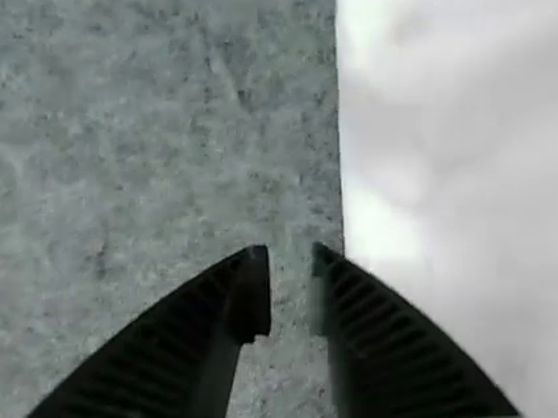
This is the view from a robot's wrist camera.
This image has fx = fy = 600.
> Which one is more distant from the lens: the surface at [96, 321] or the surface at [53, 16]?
surface at [96, 321]
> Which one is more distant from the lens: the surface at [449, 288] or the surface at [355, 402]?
surface at [449, 288]
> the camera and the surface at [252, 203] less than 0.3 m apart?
yes
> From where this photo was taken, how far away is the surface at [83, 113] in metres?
0.174
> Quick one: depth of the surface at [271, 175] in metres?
0.182
